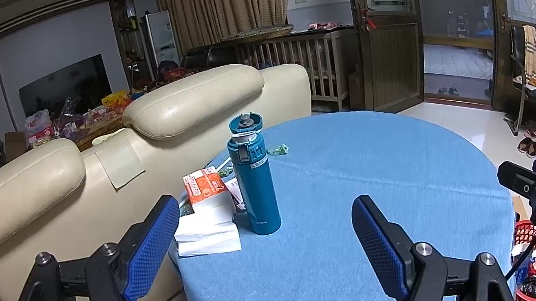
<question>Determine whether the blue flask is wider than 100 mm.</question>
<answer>nope</answer>
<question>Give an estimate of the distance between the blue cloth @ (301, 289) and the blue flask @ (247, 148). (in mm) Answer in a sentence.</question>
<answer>A string stretched from the blue cloth @ (301, 289) to the blue flask @ (247, 148) would measure 249 mm.</answer>
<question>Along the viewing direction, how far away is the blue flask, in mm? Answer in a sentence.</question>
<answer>The z-distance from the camera to the blue flask is 390 mm.</answer>
